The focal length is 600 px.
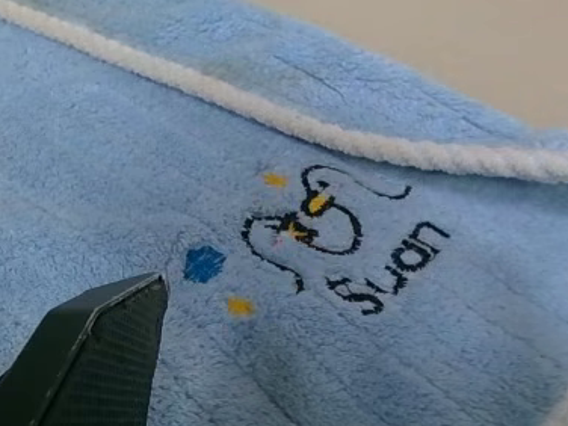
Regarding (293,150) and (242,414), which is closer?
(242,414)

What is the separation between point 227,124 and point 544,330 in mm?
100

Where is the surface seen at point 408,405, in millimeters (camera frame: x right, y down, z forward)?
(25, 38, 115)

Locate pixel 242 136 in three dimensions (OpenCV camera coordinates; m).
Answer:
(-0.011, -0.021, 0.168)

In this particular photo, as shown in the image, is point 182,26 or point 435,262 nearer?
point 435,262

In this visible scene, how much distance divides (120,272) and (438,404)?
75 mm

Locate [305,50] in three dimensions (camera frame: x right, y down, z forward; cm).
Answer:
(0.7, -4.9, 18.5)

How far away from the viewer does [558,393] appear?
111mm

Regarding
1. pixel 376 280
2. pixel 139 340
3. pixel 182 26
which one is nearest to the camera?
pixel 139 340

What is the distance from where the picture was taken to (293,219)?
0.15 m

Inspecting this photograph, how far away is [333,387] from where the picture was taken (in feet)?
0.39

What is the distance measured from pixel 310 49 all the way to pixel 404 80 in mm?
31

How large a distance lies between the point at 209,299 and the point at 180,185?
37 millimetres

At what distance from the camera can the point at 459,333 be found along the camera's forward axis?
124mm

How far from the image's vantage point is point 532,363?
0.12 m

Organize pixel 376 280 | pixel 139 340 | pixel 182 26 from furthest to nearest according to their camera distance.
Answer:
pixel 182 26, pixel 376 280, pixel 139 340

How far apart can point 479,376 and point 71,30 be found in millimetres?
164

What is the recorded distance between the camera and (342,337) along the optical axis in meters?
0.12

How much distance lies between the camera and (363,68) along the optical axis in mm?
178

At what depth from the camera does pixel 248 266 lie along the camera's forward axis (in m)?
0.14

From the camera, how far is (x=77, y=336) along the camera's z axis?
71 millimetres

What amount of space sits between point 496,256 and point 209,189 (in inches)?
2.90
